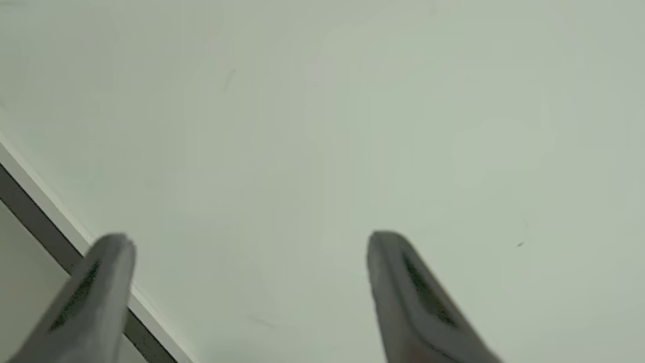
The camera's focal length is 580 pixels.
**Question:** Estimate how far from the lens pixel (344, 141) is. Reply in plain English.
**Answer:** Pixel (344, 141) sits about 75.1 centimeters away.

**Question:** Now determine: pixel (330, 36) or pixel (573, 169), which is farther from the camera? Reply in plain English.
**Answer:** I think pixel (573, 169).

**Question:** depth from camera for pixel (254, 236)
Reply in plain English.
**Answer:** About 81.2 centimeters.

